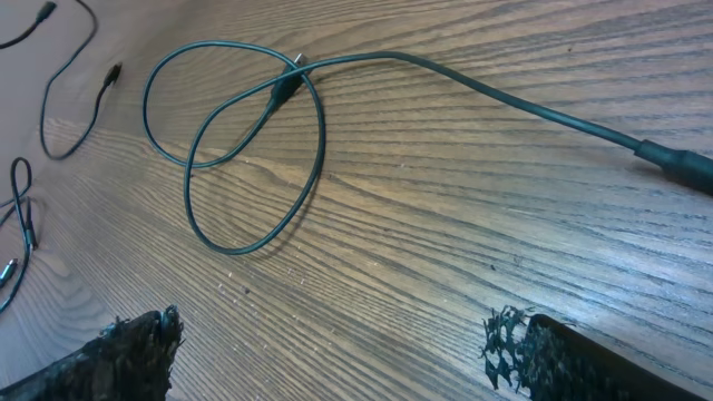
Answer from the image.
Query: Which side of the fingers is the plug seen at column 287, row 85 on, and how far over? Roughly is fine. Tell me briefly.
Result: Probably 0.05 m left.
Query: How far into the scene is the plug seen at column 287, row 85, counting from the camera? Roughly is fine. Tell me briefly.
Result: Approximately 0.27 m.
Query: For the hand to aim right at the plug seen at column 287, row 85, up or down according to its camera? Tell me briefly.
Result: It's up.
